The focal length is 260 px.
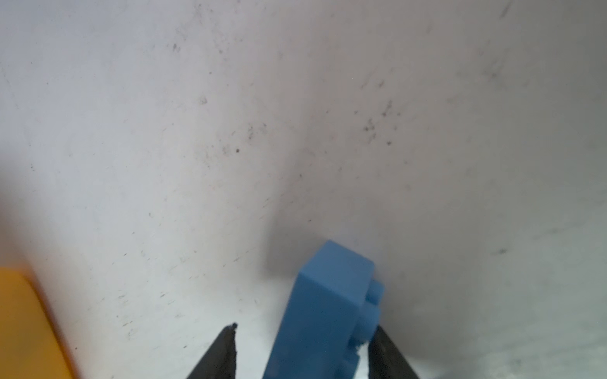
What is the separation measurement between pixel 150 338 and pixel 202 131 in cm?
11.0

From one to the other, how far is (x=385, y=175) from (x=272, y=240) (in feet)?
0.171

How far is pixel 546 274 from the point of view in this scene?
77 millimetres

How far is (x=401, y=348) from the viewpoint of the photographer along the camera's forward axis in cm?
9.5

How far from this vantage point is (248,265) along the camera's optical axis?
4.55 inches

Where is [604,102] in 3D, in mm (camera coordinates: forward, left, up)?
(70, -79, 21)

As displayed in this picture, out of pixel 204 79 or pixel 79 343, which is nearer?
pixel 204 79

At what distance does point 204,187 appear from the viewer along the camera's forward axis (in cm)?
12.0

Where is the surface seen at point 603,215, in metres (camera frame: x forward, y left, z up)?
(0.071, -0.082, -0.007)

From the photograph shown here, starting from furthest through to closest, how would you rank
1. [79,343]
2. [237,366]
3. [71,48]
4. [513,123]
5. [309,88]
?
[79,343] > [71,48] > [237,366] > [309,88] > [513,123]

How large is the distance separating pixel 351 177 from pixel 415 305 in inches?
1.88

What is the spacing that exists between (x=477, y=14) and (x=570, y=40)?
0.95 inches

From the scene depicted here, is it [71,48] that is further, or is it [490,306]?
[71,48]

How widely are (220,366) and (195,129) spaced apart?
0.089 m

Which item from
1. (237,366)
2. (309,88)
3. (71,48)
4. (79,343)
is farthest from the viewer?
(79,343)

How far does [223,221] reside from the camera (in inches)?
4.65

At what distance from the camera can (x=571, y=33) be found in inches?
2.79

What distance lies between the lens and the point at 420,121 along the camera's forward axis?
0.086 m

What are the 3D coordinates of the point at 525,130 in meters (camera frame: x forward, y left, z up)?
(0.076, -0.064, 0.016)

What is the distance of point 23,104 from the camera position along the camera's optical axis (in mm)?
167

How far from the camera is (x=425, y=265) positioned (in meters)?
0.090

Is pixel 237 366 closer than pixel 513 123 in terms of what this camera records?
No
